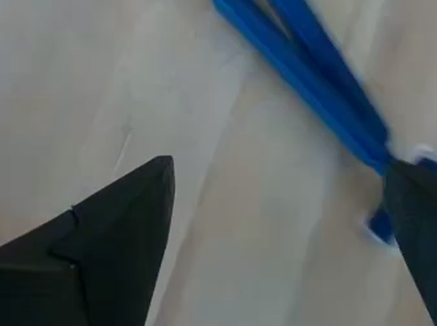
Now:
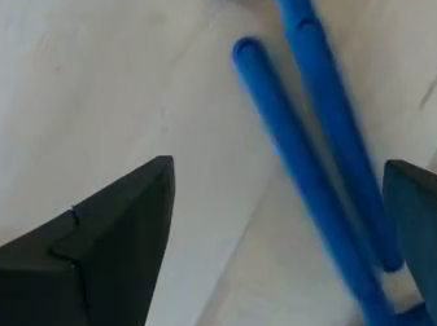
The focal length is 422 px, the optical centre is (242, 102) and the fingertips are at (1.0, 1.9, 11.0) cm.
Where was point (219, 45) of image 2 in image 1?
[175, 9]
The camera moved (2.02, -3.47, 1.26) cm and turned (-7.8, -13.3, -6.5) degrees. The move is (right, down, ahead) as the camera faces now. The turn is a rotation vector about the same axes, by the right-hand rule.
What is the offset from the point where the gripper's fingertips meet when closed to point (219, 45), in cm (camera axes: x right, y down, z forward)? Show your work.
Match in image 1: (175, 9)
Lens distortion: small
Without the rotation = (175, 9) rotated by (7.8, 13.3, 6.5) degrees = (287, -54)
Parallax in y = -54 − 45 = -99 px
Pixels from centre = -54 − 102 = -156 px
Depth = (focal length × move down − pixels from centre × move ahead) / parallax = (422 × (-3.47) − (-156) × 1.26) / (-99) = (-1464.34 − (-196.56)) / (-99) = -1267.78 / (-99) = 12.8 cm
Right of the camera = (x − centre x) × depth / focal length = (219 − 242) × 12.8 / 422 = -0.7 cm
Down from the camera = (y − centre y) × depth / focal length = (45 − 102) × 12.8 / 422 = -1.7 cm
From the fingertips = (right, down, depth) − fingertips = (-0.7, -1.7, 12.8) − (1.0, 1.9, 11.0) = (-1.7, -3.6, 1.8) cm
If I closed now, would that point be between the fingertips? no
